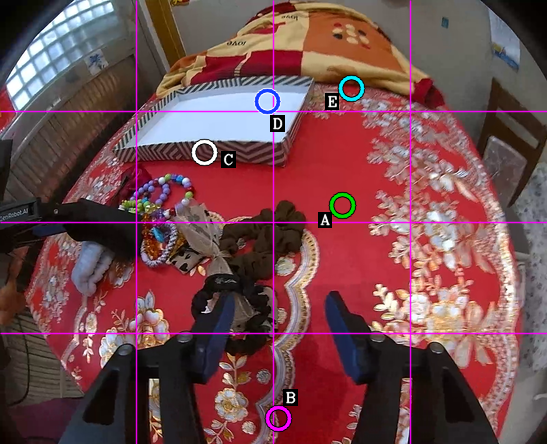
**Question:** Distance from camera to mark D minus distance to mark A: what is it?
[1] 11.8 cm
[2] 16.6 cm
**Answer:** 1

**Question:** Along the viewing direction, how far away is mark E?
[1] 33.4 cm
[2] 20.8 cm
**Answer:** 1

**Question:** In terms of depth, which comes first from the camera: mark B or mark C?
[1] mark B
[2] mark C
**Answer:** 1

